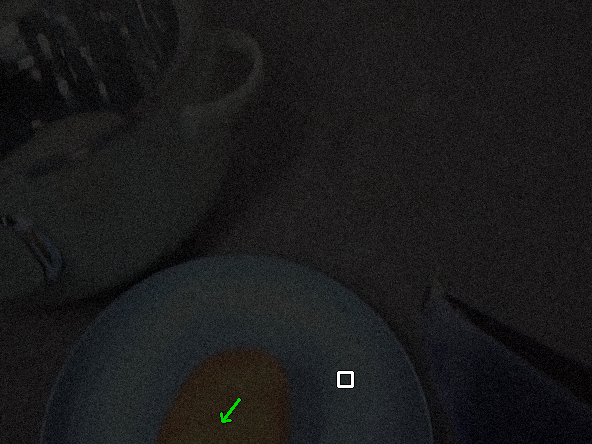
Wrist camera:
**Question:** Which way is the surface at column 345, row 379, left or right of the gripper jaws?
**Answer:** right

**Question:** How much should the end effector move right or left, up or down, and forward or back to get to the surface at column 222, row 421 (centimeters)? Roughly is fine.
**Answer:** right: 1, down: 14, forward: 12

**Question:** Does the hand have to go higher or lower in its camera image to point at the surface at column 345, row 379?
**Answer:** down

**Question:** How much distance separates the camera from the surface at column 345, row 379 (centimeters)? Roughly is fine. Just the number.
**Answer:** 35

